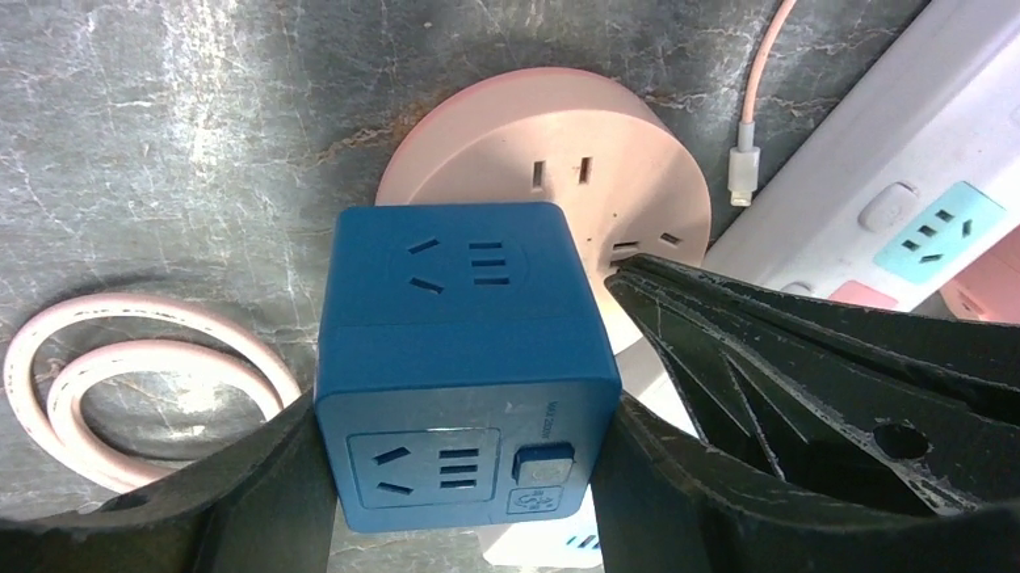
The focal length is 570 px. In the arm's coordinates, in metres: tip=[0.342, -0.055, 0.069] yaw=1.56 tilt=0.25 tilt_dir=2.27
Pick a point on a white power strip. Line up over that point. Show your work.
White power strip: at (915, 147)
Going straight down, the gripper lands at: (466, 387)
Gap right in the image ~ 0.138 m
Gap up in the image ~ 0.040 m
Image right, in the arm's axes = (cos(yaw), sin(yaw)) = (cos(1.56), sin(1.56)) = (0.011, 1.000)
Image up, in the arm's axes = (-sin(yaw), cos(yaw)) = (-1.000, 0.011)
Move = gap right * image right + gap up * image up = 0.138 * (0.011, 1.000) + 0.040 * (-1.000, 0.011) = (-0.038, 0.138) m
Target = tip + move = (0.342, -0.055) + (-0.038, 0.138) = (0.304, 0.083) m
Distance to move = sqrt((-0.038)**2 + 0.138**2) = 0.143 m
Lined up already (within 0.02 m)? 0.143 >= 0.02, so no
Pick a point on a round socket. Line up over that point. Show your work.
Round socket: at (544, 134)
Going straight down, the gripper lands at: (466, 387)
Gap right in the image ~ 0.025 m
Gap up in the image ~ 0.053 m
Image right, in the arm's axes = (cos(yaw), sin(yaw)) = (cos(1.56), sin(1.56)) = (0.011, 1.000)
Image up, in the arm's axes = (-sin(yaw), cos(yaw)) = (-1.000, 0.011)
Move = gap right * image right + gap up * image up = 0.025 * (0.011, 1.000) + 0.053 * (-1.000, 0.011) = (-0.053, 0.026) m
Target = tip + move = (0.342, -0.055) + (-0.053, 0.026) = (0.289, -0.029) m
Distance to move = sqrt((-0.053)**2 + 0.026**2) = 0.059 m
Lined up already (within 0.02 m)? 0.059 >= 0.02, so no
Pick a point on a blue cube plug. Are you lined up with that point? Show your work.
Blue cube plug: at (466, 390)
Going straight down, the gripper lands at: (466, 387)
Gap right in the image ~ -0.005 m
Gap up in the image ~ 0.033 m
Image right, in the arm's axes = (cos(yaw), sin(yaw)) = (cos(1.56), sin(1.56)) = (0.011, 1.000)
Image up, in the arm's axes = (-sin(yaw), cos(yaw)) = (-1.000, 0.011)
Move = gap right * image right + gap up * image up = -0.005 * (0.011, 1.000) + 0.033 * (-1.000, 0.011) = (-0.033, -0.005) m
Target = tip + move = (0.342, -0.055) + (-0.033, -0.005) = (0.309, -0.060) m
Distance to move = sqrt((-0.033)**2 + (-0.005)**2) = 0.033 m
Lined up (within 0.02 m)? 0.033 >= 0.02, so no
